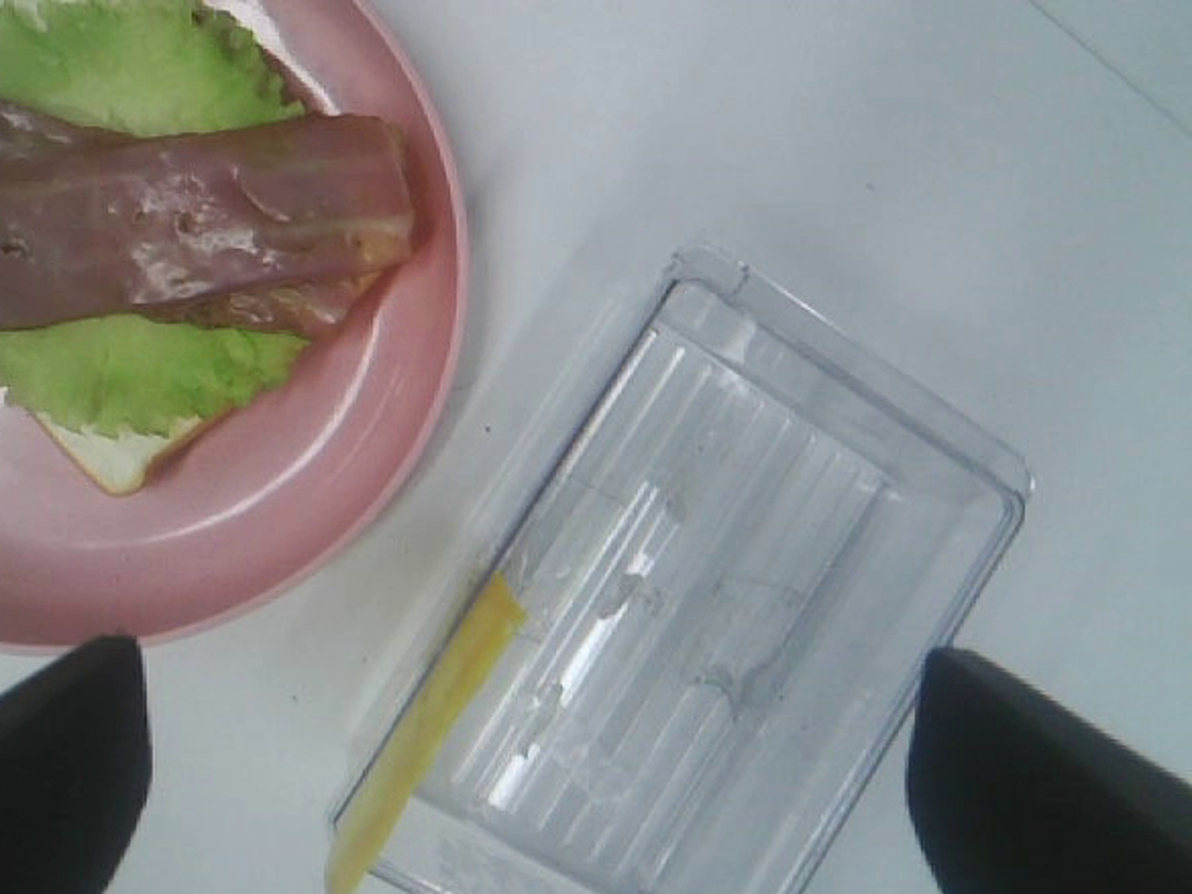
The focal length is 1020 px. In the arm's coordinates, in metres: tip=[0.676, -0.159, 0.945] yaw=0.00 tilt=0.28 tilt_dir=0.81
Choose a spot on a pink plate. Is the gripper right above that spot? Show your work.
Pink plate: at (13, 554)
Going straight down, the gripper lands at: (409, 465)
Error right in the picture ≈ -0.108 m
Error up in the picture ≈ -0.028 m
Picture right, in the arm's axes = (cos(yaw), sin(yaw)) = (cos(0.00), sin(0.00)) = (1.000, 0.000)
Picture up, in the arm's axes = (-sin(yaw), cos(yaw)) = (0.000, 1.000)
Move = error right × picture right + error up × picture up = -0.108 × (1.000, 0.000) + (-0.028) × (0.000, 1.000) = (-0.108, -0.028) m
Goal = tip + move = (0.676, -0.159) + (-0.108, -0.028) = (0.568, -0.187) m
Distance to move = √((-0.108)² + (-0.028)²) = 0.112 m
Lined up (within 0.02 m)? 0.112 ≥ 0.02, so no
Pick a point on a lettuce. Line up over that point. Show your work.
Lettuce: at (139, 66)
Going straight down, the gripper lands at: (409, 465)
Error right in the picture ≈ -0.067 m
Error up in the picture ≈ 0.104 m
Picture right, in the arm's axes = (cos(yaw), sin(yaw)) = (cos(0.00), sin(0.00)) = (1.000, 0.000)
Picture up, in the arm's axes = (-sin(yaw), cos(yaw)) = (0.000, 1.000)
Move = error right × picture right + error up × picture up = -0.067 × (1.000, 0.000) + 0.104 × (0.000, 1.000) = (-0.067, 0.104) m
Goal = tip + move = (0.676, -0.159) + (-0.067, 0.104) = (0.609, -0.055) m
Distance to move = √((-0.067)² + 0.104²) = 0.124 m
Lined up to begin with (within 0.02 m)? 0.124 ≥ 0.02, so no
